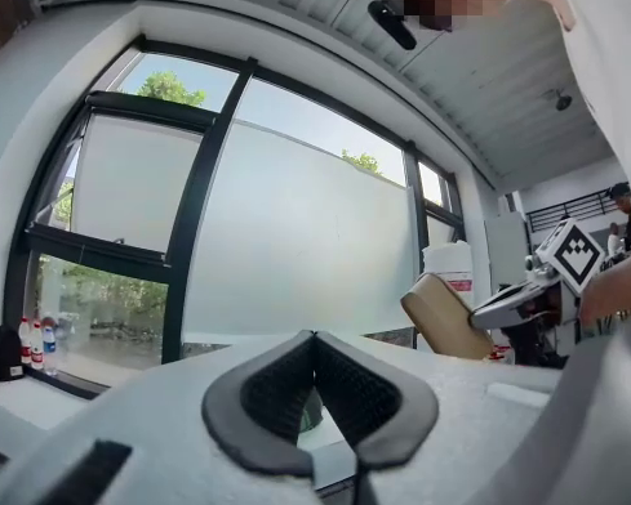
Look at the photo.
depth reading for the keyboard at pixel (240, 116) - Can't see any keyboard
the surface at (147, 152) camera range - 74.2 cm
